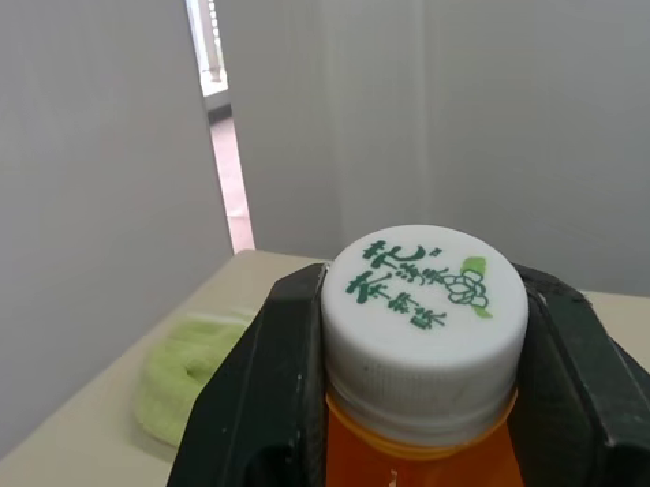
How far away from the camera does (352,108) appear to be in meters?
0.84

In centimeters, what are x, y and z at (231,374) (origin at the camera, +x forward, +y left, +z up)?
(6.8, 1.1, -1.6)

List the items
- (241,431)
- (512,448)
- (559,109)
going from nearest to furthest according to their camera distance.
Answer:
(241,431)
(512,448)
(559,109)

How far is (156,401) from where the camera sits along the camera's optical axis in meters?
0.51

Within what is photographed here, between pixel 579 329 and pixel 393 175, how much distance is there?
32.32 inches

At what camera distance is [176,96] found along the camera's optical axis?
77.1cm

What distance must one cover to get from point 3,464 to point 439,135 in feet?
2.28

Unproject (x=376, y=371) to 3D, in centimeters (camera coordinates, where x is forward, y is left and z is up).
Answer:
(7.3, -0.7, -1.7)

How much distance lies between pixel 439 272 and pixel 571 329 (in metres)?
0.02

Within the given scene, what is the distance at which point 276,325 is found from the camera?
0.246 ft

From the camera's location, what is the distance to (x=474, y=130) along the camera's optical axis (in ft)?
2.72

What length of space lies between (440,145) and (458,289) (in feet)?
2.67

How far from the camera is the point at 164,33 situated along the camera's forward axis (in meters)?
0.73

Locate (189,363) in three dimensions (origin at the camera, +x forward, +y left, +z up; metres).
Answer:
(0.523, 0.128, -0.113)

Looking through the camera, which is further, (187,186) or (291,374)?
(187,186)

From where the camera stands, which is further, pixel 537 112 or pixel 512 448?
pixel 537 112

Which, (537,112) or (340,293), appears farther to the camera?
(537,112)

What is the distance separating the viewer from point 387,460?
85mm

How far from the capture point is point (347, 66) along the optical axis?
2.675 feet

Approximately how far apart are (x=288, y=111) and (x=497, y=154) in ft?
1.12

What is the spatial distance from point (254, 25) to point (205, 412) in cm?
85.3

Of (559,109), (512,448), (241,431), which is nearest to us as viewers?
(241,431)

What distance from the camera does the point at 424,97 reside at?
810 millimetres
